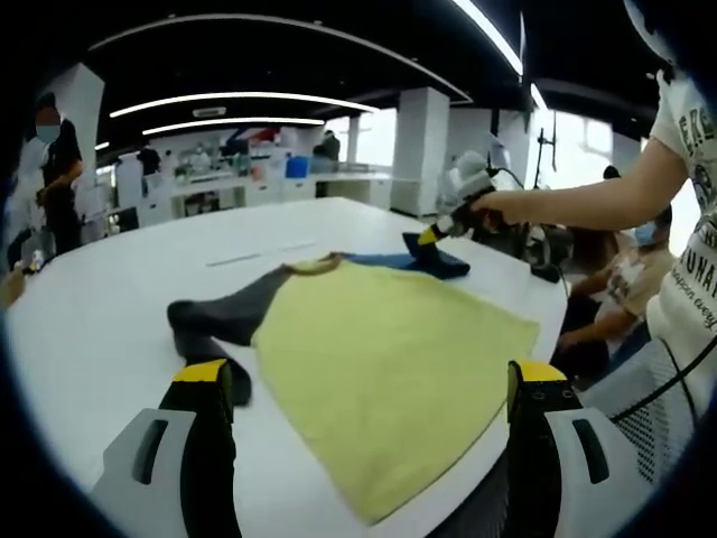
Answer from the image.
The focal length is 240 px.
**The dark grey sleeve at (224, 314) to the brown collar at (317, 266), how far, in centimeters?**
About 21.7 cm

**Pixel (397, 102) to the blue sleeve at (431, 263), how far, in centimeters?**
About 539.1 cm

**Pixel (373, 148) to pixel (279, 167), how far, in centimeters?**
About 353.3 cm

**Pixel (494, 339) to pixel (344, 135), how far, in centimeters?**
About 637.6 cm

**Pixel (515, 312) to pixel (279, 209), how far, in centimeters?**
About 94.3 cm

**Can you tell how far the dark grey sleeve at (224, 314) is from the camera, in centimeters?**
About 28.4 cm

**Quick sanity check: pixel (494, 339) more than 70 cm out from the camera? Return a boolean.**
False

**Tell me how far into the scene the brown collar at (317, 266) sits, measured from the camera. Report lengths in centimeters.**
About 46.4 cm

